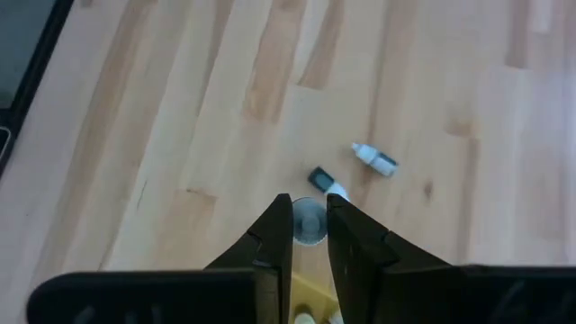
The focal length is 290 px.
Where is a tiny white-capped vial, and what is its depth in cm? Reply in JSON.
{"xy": [369, 154], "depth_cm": 30.0}
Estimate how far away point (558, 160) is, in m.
0.315
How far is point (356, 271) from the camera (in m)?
0.075
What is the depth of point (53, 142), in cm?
31.6
